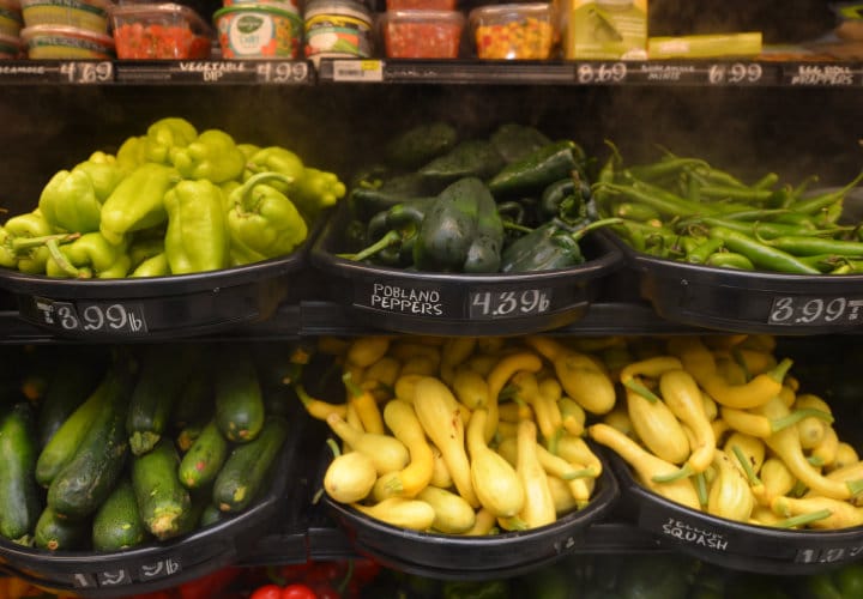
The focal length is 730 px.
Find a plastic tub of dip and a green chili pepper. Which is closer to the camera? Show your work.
Plastic tub of dip: pixel (66, 43), depth ≈ 103.4 cm
Green chili pepper: pixel (761, 253), depth ≈ 93.6 cm
Comparison: 93.6 < 103.4
Answer: green chili pepper
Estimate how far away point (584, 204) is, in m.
0.99
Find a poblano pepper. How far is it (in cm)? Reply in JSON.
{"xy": [549, 247], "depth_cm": 90.5}
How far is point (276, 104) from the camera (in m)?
1.31
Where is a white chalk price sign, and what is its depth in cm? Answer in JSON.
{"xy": [88, 316], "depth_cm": 82.4}
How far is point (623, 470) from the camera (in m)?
1.00
